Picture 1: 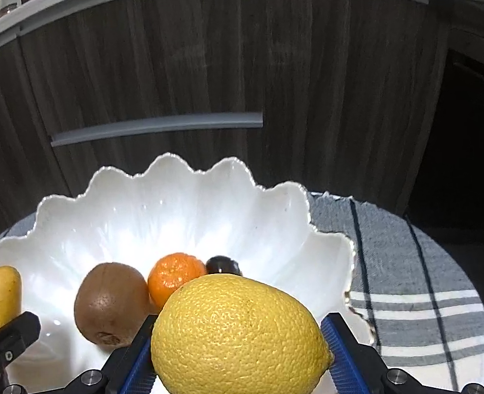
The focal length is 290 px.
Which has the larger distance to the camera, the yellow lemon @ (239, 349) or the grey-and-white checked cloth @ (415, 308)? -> grey-and-white checked cloth
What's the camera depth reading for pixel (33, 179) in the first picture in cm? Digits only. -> 77.3
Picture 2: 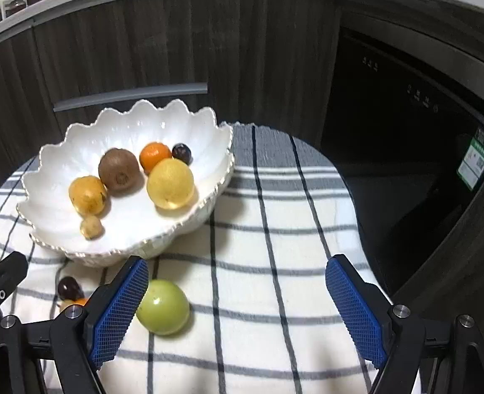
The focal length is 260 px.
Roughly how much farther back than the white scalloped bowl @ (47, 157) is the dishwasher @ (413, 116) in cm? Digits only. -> 9.7
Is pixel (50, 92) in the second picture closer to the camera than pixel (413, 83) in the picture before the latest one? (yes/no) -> no
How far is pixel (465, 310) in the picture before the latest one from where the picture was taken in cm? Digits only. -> 19.0
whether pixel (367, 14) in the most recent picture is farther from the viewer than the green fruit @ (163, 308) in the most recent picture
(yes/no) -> yes
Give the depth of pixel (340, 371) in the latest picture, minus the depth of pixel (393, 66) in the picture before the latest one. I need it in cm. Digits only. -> -36.7
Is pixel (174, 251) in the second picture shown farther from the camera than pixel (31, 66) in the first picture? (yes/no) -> no
